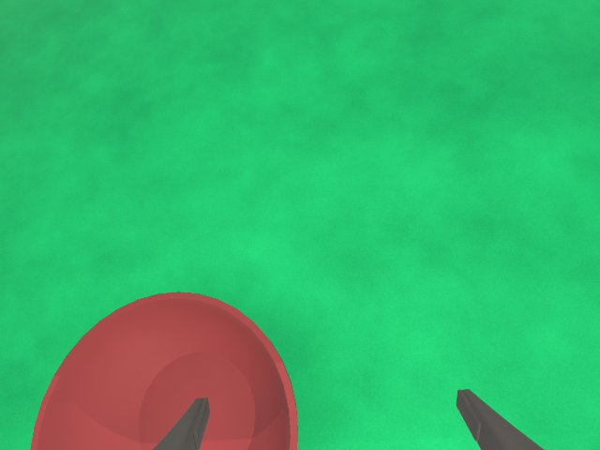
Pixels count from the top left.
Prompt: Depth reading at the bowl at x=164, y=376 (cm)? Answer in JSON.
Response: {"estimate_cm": 18.4}

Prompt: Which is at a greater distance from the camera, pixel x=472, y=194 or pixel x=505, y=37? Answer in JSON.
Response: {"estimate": "pixel x=505, y=37"}

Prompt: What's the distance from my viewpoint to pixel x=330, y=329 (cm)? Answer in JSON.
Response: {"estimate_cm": 18.6}

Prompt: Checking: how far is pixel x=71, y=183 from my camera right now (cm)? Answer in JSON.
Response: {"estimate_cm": 23.8}

